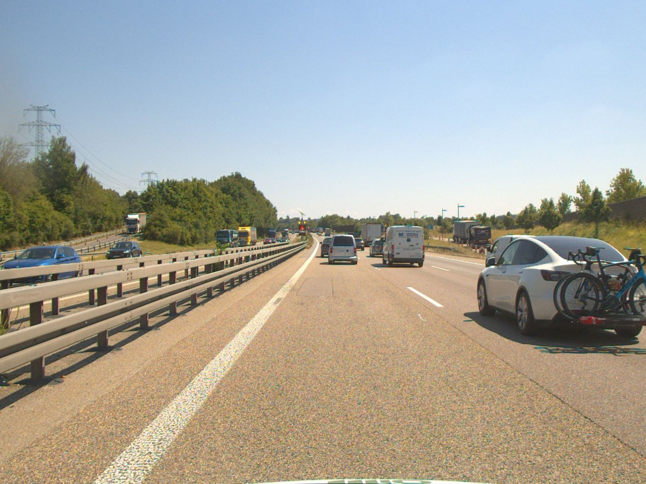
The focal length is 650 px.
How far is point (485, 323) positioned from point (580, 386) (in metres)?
5.31

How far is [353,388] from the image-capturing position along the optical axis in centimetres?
673

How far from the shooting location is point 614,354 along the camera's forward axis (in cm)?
888

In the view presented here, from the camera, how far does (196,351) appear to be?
898 cm

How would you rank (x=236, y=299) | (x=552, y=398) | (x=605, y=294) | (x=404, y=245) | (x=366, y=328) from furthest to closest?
(x=404, y=245)
(x=236, y=299)
(x=366, y=328)
(x=605, y=294)
(x=552, y=398)

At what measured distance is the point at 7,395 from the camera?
21.3 feet

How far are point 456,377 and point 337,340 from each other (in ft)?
9.73

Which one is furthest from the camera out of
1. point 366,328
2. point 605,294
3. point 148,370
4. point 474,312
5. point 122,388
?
point 474,312

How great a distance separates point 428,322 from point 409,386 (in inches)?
221

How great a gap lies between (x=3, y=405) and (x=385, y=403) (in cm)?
355

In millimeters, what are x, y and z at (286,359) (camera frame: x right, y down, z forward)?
(-463, 1447, 8459)

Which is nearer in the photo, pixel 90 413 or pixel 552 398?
pixel 90 413

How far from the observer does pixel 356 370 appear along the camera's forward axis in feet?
25.3

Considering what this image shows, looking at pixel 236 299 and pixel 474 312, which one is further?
pixel 236 299

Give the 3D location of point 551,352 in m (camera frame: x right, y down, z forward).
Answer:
(3.21, 1.48, 9.05)

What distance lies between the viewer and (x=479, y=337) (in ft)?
34.2

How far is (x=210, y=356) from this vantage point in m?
8.55

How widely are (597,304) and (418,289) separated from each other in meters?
11.6

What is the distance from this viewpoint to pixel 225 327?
37.5ft

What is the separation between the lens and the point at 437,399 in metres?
6.41

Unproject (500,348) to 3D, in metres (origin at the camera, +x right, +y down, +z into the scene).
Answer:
(2.56, 1.46, 9.35)

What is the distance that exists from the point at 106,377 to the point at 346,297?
418 inches

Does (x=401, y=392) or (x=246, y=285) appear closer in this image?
(x=401, y=392)
